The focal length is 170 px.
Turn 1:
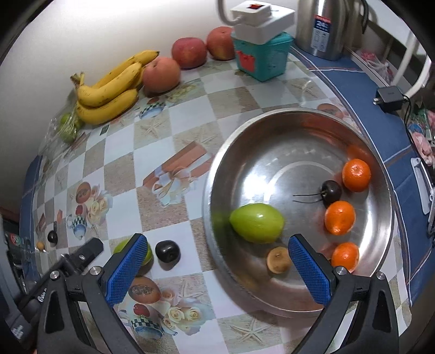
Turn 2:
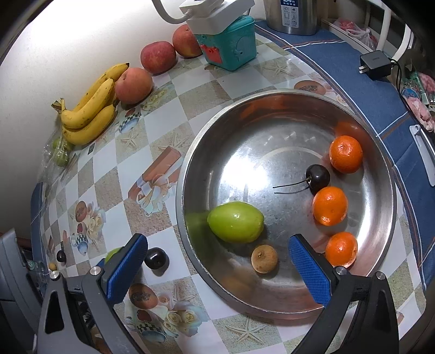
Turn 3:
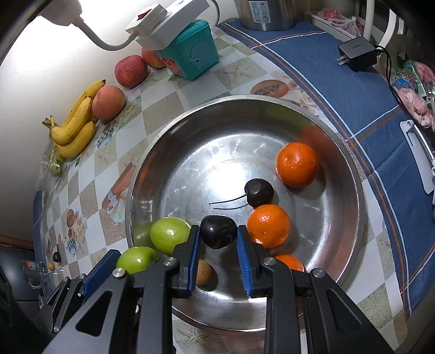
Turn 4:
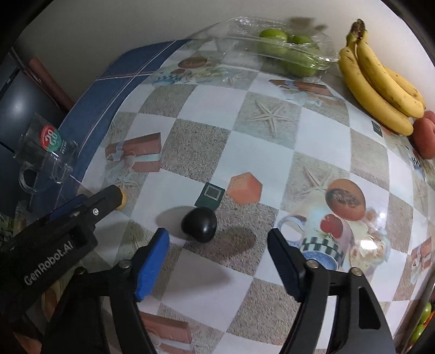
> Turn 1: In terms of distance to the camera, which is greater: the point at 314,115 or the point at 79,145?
The point at 79,145
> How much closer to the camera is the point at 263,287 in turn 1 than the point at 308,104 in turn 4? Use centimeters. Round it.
2 cm
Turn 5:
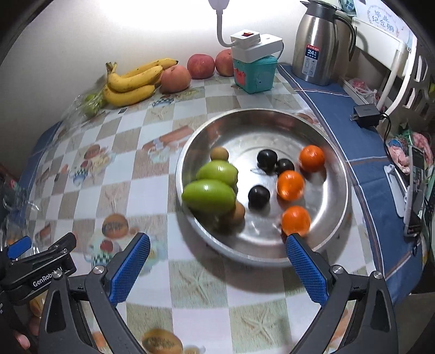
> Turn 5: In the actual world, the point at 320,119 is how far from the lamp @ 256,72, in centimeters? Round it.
16 cm
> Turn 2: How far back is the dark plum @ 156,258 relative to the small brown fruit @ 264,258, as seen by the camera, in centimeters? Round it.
3 cm
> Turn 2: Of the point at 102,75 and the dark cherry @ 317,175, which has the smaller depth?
The dark cherry @ 317,175
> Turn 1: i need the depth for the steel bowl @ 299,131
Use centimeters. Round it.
19 cm
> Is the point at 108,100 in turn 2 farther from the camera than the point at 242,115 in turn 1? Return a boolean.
True
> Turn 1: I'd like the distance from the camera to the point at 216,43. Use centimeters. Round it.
23 cm
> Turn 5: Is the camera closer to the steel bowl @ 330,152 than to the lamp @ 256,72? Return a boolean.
True
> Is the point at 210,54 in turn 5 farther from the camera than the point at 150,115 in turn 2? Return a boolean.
True
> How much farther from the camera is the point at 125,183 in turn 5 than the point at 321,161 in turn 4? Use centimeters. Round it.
10 cm
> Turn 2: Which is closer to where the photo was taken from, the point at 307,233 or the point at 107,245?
The point at 307,233
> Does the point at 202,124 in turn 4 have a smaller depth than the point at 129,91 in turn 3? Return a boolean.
True
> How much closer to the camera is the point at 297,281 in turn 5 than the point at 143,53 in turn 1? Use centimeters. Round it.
7 cm
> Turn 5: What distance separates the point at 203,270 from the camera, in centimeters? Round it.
17 cm
